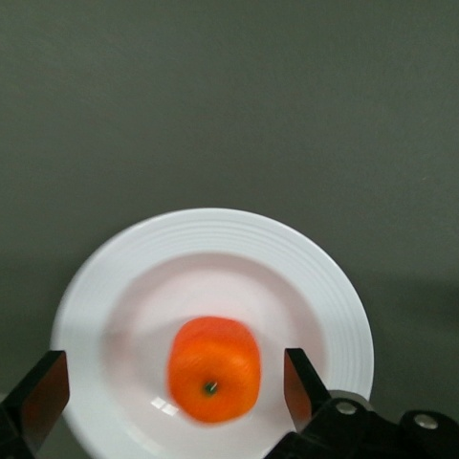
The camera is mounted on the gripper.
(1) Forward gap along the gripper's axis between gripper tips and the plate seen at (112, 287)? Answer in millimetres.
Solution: 100 millimetres.
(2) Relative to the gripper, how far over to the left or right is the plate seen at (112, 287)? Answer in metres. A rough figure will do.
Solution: 0.05 metres to the left.
